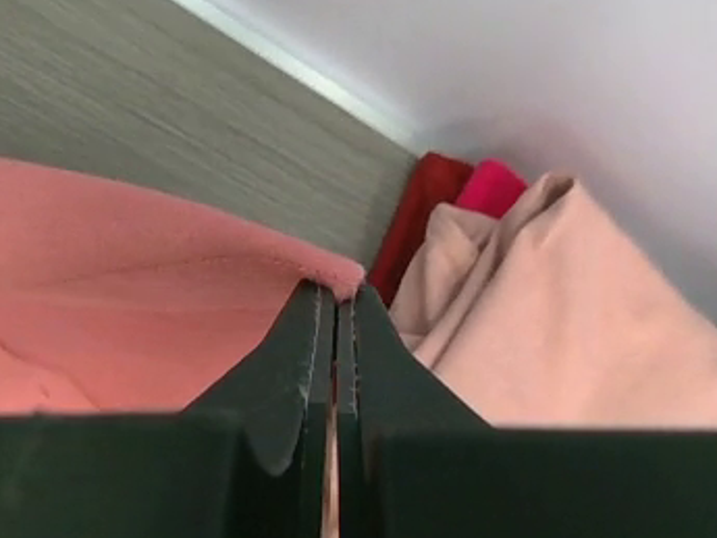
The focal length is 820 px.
Guess how far the point at 618,125 is from the lens. [centimeters] Number only.
Answer:
37.9
Looking at this photo, what's the depth of the point at 639,239? [centimeters] Number only.
Answer:
47.2
distance camera the point at 574,113
[centimeters] Number only.
Answer:
38.2
distance camera the point at 298,356
[centimeters] Number only.
Answer:
10.5
Camera distance of the point at 674,323? [centimeters] Number only.
Answer:
37.9
How far is the point at 562,212 from where the picture was taken? [centimeters] Number only.
Answer:
34.9
